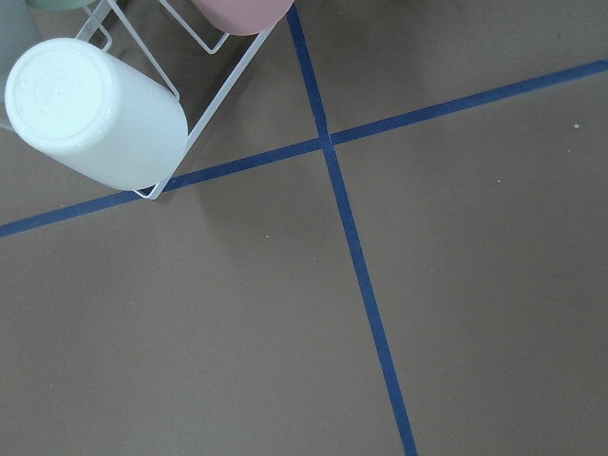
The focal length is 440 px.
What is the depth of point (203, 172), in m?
0.369
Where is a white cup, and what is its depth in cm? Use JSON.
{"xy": [81, 106], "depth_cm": 21.1}
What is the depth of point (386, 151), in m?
0.362
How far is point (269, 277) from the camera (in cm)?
36.4
